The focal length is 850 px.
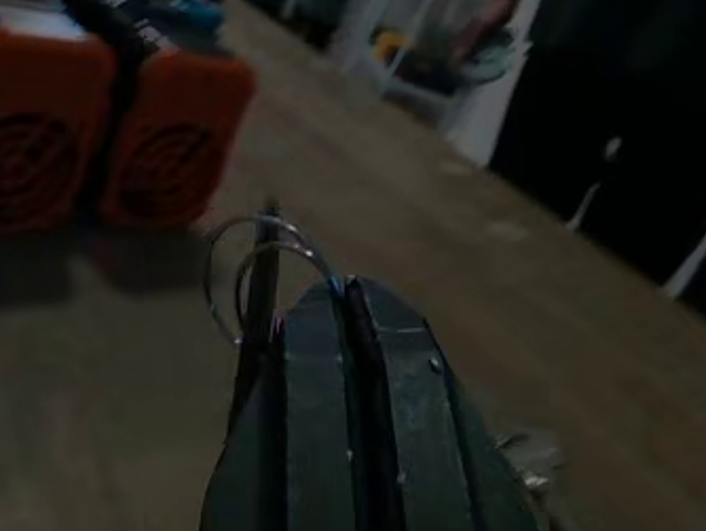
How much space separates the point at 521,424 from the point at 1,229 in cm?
21.4

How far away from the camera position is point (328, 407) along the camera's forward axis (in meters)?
0.080

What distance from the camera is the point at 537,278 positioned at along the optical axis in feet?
1.634

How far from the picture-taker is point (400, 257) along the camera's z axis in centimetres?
44.9

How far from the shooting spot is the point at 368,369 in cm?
8.6

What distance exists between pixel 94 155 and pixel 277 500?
0.903 ft

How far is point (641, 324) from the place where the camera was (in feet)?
1.622

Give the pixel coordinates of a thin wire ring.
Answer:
(250, 267)

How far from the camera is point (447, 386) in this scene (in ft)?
0.277

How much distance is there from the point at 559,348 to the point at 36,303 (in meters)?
0.252

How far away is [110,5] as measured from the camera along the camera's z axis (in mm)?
330

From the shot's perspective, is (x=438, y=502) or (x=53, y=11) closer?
(x=438, y=502)

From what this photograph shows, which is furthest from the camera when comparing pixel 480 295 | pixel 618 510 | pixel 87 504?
pixel 480 295

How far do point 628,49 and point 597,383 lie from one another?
656 mm

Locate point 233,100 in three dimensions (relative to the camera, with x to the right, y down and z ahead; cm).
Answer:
(-4.9, -6.7, 34.0)

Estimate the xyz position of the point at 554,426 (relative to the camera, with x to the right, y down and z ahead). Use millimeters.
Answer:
(81, 65, 358)

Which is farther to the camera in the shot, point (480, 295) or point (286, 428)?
point (480, 295)

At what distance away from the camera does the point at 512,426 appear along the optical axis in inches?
13.53
